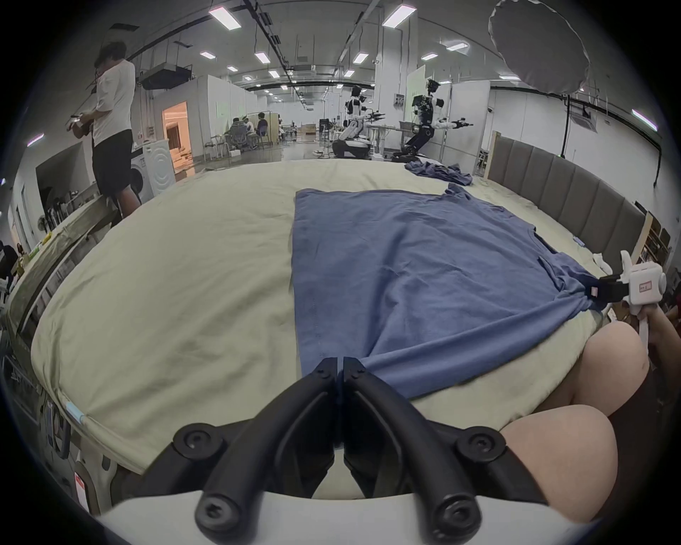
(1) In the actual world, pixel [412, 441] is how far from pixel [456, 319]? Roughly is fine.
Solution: 17 cm.
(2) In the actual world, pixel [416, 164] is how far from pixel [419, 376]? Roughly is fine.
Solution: 95 cm.
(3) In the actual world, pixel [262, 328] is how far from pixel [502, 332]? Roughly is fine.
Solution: 24 cm.
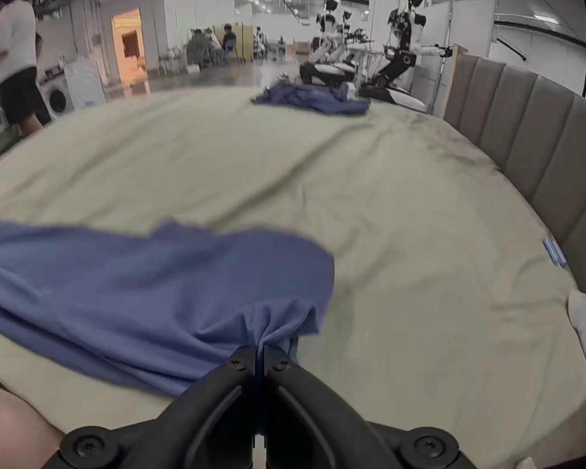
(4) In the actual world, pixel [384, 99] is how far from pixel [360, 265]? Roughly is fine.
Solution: 245 cm.
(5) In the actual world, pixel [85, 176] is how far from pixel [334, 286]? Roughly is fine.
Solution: 45 cm.
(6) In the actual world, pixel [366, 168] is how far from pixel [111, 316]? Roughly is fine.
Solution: 41 cm.
